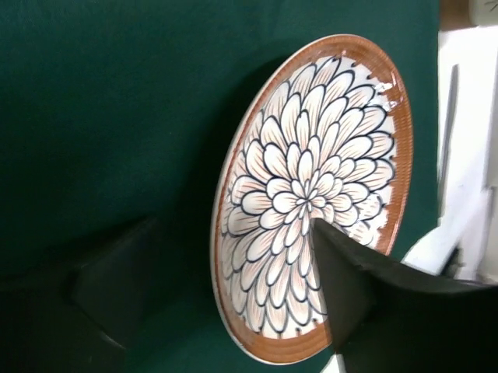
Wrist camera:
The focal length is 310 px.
The green cloth at pixel [127, 95] is at a depth of 129 mm.
Relative to my fingers, the petal-patterned plate at pixel [320, 148] is on my right.
Compared with the jaws, the green cloth at pixel [127, 95] is off to the left.
